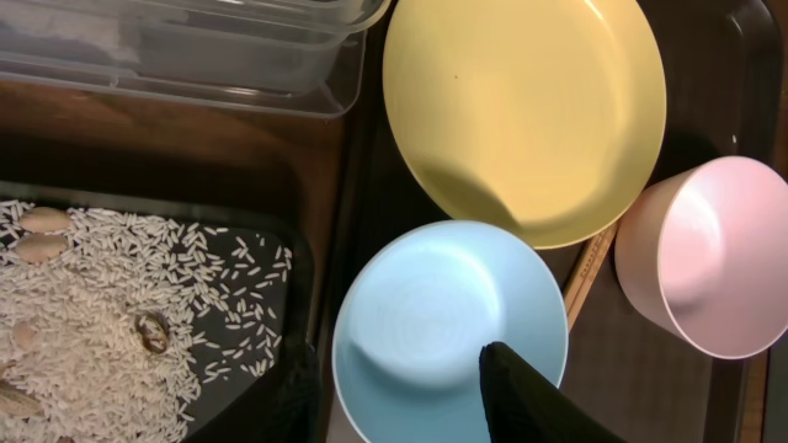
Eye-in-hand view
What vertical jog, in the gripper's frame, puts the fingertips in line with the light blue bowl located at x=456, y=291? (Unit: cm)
6.9 cm down
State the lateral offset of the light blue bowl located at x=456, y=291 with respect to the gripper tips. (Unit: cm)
3.6 cm right
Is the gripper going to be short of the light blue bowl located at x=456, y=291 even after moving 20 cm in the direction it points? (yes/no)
No
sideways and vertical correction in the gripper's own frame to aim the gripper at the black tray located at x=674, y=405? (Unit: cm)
19.8 cm right, 16.9 cm down
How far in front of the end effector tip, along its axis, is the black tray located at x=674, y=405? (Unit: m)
0.125 m
